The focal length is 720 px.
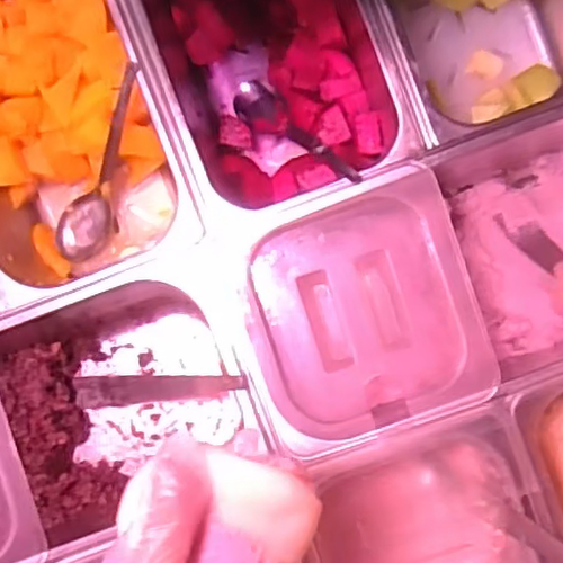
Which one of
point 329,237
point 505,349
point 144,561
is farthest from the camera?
point 505,349

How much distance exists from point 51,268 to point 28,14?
0.192m

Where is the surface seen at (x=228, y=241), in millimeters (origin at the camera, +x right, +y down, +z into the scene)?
(-36, -26, 512)

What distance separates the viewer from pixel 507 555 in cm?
49.9

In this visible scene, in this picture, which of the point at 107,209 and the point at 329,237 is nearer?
the point at 329,237

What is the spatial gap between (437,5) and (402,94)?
13.1cm

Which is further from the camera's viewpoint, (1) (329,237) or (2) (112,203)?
(2) (112,203)

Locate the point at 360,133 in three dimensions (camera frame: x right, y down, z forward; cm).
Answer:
(6.2, -11.2, 56.4)

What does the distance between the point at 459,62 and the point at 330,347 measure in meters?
0.261

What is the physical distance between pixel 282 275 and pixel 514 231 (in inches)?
7.66

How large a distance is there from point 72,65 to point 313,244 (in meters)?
0.235

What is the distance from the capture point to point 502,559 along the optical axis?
1.642ft

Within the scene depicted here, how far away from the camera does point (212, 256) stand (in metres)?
0.511

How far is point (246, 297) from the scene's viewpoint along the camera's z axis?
50.6cm

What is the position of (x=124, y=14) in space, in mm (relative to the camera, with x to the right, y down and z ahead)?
(-106, -182, 524)

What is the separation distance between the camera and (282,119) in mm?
594

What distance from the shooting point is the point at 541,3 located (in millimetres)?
581

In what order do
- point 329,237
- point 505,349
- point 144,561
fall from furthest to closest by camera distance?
point 505,349 > point 329,237 > point 144,561

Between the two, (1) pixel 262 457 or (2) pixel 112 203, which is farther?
(2) pixel 112 203

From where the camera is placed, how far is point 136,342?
0.614 metres

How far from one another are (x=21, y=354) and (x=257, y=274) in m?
0.212

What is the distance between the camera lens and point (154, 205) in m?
0.619

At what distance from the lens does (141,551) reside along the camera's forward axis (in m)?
0.314
